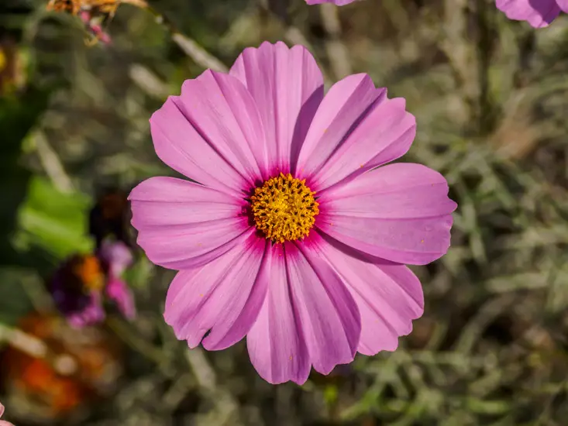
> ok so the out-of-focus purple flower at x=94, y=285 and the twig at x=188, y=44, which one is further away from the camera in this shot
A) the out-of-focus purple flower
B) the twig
A
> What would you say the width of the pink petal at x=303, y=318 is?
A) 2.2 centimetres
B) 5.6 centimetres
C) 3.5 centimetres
A
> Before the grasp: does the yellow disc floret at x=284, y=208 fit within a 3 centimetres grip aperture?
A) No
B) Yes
B
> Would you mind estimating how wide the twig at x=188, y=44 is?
0.3 centimetres
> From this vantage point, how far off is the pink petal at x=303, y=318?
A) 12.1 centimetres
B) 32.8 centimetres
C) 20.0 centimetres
C
